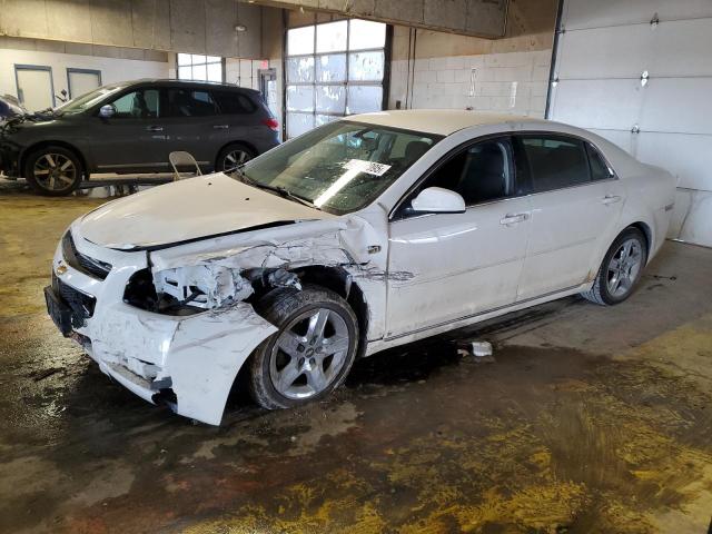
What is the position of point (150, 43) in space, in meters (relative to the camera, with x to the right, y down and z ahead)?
(-5.08, -5.52, 13.61)

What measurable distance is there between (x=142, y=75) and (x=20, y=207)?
1549 centimetres

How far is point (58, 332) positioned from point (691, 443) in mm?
3903

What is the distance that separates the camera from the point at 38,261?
5188 millimetres

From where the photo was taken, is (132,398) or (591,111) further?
(591,111)

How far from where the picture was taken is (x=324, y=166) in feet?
11.5

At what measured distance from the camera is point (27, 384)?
3.10m

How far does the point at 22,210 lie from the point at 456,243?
252 inches

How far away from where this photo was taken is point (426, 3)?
328 inches

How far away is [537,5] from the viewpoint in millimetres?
8945

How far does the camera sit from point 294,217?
2828mm

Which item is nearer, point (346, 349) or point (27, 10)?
point (346, 349)

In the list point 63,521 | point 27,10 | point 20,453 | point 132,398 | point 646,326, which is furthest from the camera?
point 27,10

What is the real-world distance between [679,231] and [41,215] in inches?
333

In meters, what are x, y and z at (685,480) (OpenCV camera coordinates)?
(1.54, 0.99, 2.57)

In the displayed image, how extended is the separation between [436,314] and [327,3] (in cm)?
562

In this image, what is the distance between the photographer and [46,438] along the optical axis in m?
2.62

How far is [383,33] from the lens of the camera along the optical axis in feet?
39.9

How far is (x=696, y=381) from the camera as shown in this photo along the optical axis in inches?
138

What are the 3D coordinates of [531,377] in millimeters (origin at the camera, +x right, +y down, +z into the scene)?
(1102, 696, 3461)

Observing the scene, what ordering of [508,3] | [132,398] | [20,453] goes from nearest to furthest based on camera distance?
[20,453], [132,398], [508,3]

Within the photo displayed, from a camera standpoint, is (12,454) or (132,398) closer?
(12,454)

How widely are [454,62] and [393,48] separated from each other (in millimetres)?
1971
